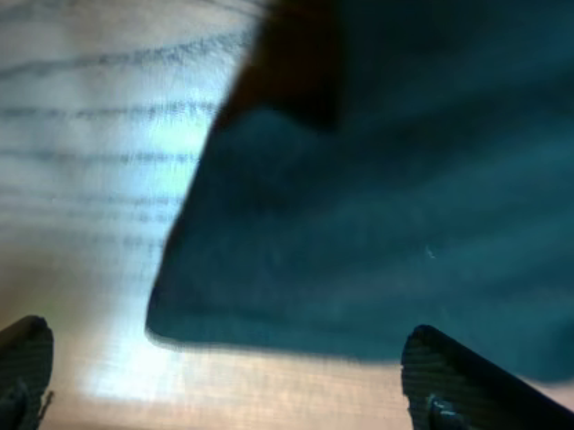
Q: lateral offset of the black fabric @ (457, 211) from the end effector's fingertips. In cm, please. From here, 6.3 cm to the right.
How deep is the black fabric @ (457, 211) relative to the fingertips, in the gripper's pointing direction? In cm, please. 3.6 cm or so.
